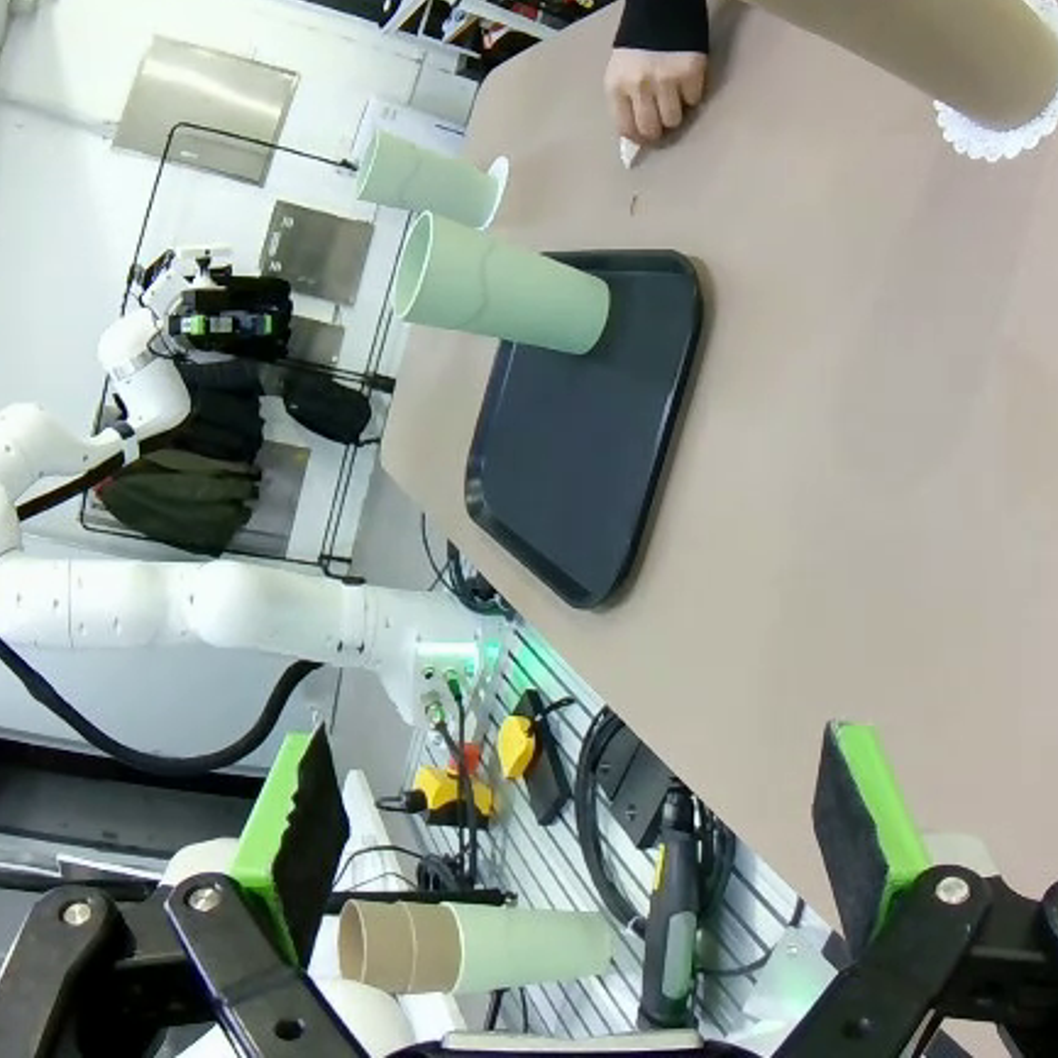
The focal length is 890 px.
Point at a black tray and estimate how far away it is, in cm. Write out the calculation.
Pixel: (570, 445)
Endpoints: (533, 573), (626, 252)
Span in pixels = sqrt((626 - 533)^2 + (573 - 252)^2) = 334 px
Real span ≈ 26.4 cm
Distance from the camera = focal length * real span / span in pixels = 890 * 26.4 / 334 = 70.3 cm
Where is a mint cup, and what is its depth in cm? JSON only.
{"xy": [467, 282], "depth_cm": 63.4}
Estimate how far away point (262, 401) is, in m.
4.344
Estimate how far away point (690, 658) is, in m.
0.527
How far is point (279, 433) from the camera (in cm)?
444.8
